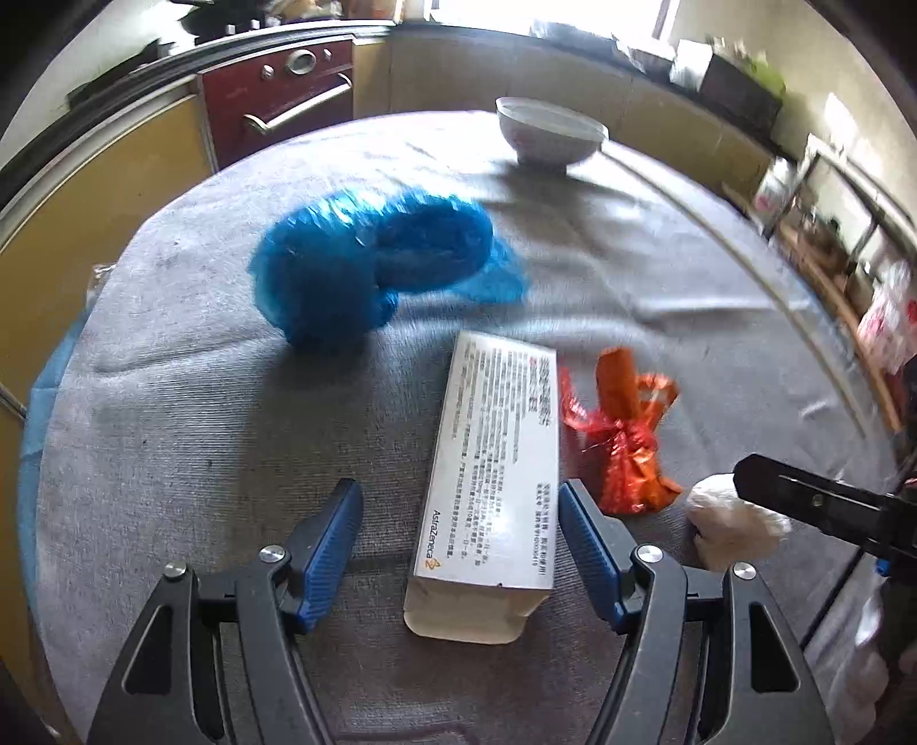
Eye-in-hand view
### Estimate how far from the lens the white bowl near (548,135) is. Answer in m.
Around 0.247 m.

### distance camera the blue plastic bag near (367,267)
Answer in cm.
Its depth is about 12.3 cm.

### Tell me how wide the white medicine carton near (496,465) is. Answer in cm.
roughly 4.5 cm

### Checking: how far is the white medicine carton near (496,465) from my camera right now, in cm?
Depth: 12.2 cm.

